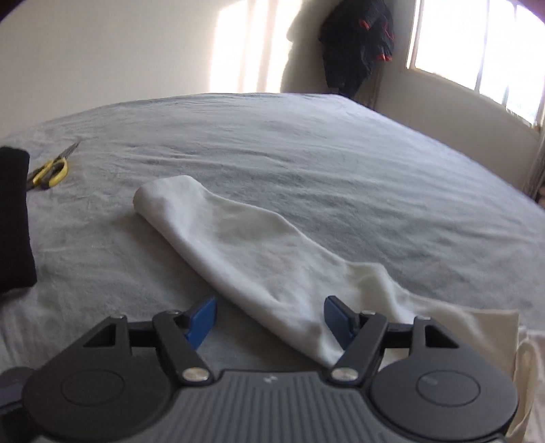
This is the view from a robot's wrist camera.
I want to know how far the spot at x=372, y=91 is from the camera. Answer in meters. Reply in plain English.
1.942 meters, roughly.
What's the depth to the spot at x=412, y=315? Answer in meters. Reply in plain English.
The depth is 0.165 meters.
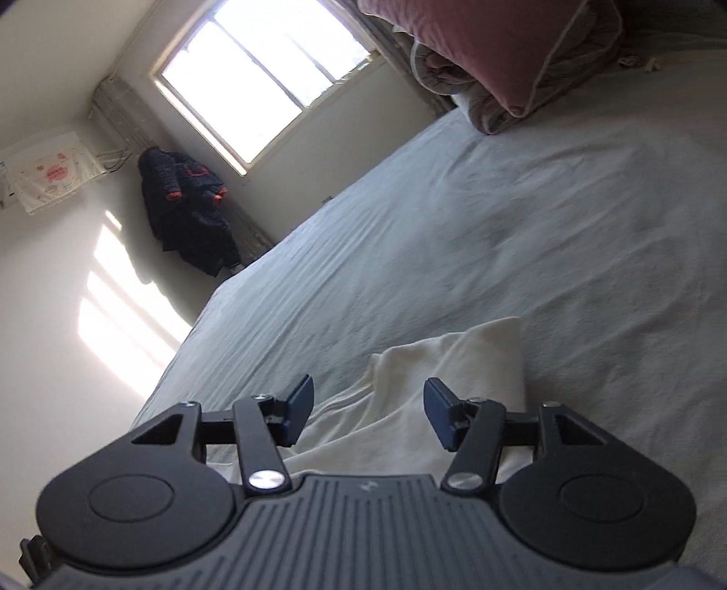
I want to know how far the spot at x=276, y=375 is from the camera. Answer in meters. Reply in plain English.
0.467 meters, roughly.
What's the depth to the spot at x=172, y=52? Answer in meters. Reply in plain English.
The depth is 1.817 meters.
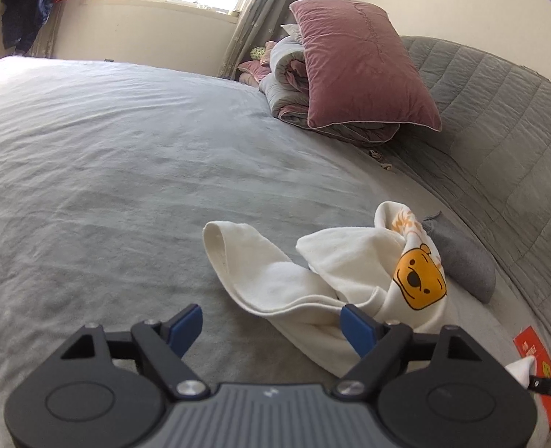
I want to know how far the spot at x=237, y=51 is from the camera. Answer in meters. Reply in plain English.
1.856 meters, roughly.
What's the depth to the spot at x=475, y=258? Answer in meters. Reply in plain English.
The depth is 0.412 meters.
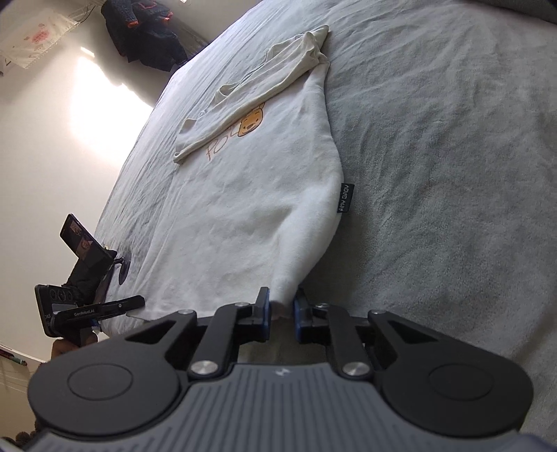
I want to know how far the spot at x=199, y=15 is from the camera. Answer in meters. Reply in plain English.
1.841 meters, roughly.
What's the depth to the spot at x=314, y=137? Answer in meters. Reply in plain English.
The depth is 0.213 meters.
